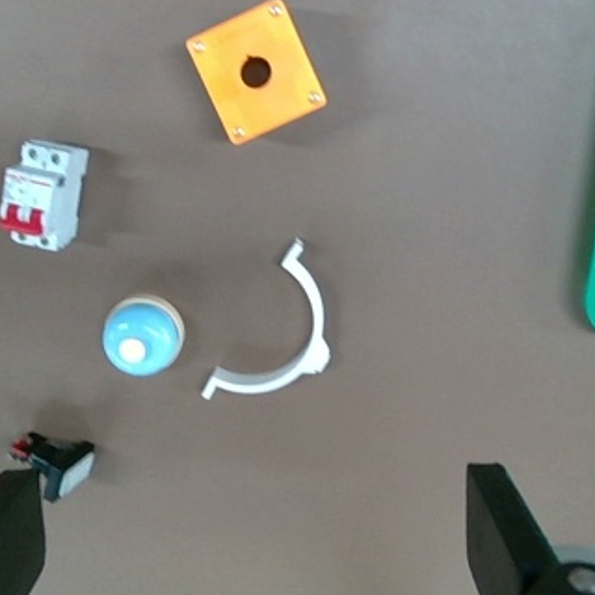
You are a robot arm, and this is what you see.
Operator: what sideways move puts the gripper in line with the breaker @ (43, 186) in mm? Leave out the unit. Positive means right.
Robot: -171
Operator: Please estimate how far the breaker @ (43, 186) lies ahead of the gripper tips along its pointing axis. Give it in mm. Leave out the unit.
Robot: 361
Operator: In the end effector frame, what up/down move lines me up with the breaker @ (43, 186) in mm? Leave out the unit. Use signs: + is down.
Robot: -40
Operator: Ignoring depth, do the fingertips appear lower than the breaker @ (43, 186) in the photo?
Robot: yes
